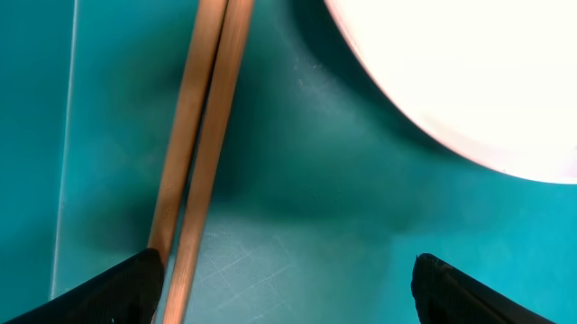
Tell me how to nudge the arm so it's aiming right at the wooden chopstick near (209, 142). Answer in millimetres. Reply in plain English. 24 mm to the left and 37 mm up in the gripper's own frame.
Tell me how much farther the gripper must advance to line up with the wooden chopstick near (209, 142). Answer in millimetres. Tell me briefly. 16 mm forward.
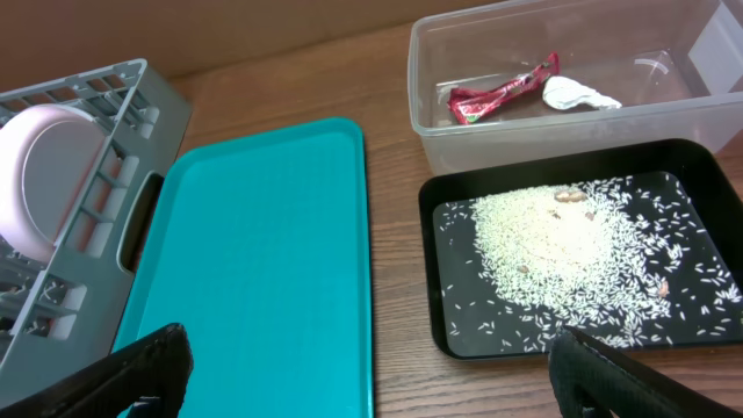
Tell me how much farther the gripper must advance to line up with the black tray near (679, 157). Answer in millimetres. Tell me briefly. 280 mm forward.
